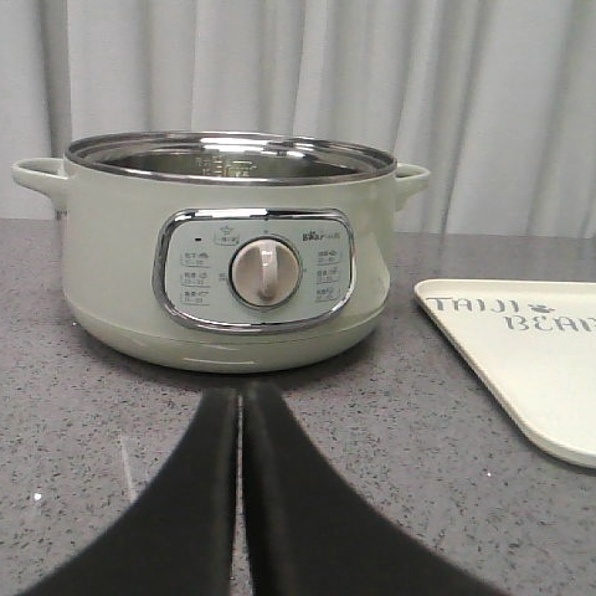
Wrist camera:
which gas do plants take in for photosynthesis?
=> Carbon dioxide
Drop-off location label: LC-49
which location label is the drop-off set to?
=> LC-49
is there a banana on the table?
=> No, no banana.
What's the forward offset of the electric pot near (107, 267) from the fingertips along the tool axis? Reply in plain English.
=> About 25.5 centimeters.
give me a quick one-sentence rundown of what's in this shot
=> A pale green electric pot with a front dial sits on a speckled grey surface next to a cream board with lettering, with a light curtain behind and dark gripper fingers at the bottom.
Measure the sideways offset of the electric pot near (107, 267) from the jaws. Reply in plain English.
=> It comes to 7.6 centimeters left.
